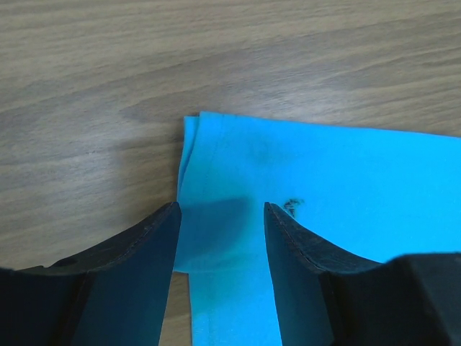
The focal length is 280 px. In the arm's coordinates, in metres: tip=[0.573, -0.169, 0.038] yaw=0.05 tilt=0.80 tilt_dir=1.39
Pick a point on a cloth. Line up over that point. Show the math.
Cloth: at (377, 191)
Where the gripper would land: (217, 203)
Error right in the image ≈ 0.107 m
Error up in the image ≈ 0.002 m
Image right, in the arm's axes = (cos(yaw), sin(yaw)) = (cos(0.05), sin(0.05)) = (0.999, 0.050)
Image up, in the arm's axes = (-sin(yaw), cos(yaw)) = (-0.050, 0.999)
Move = error right · image right + error up · image up = 0.107 · (0.999, 0.050) + 0.002 · (-0.050, 0.999) = (0.107, 0.007) m
New position = tip + move = (0.573, -0.169) + (0.107, 0.007) = (0.680, -0.162) m
Distance to move = √(0.107² + 0.007²) = 0.107 m
Already lined up (within 0.02 m)? 0.107 ≥ 0.02, so no
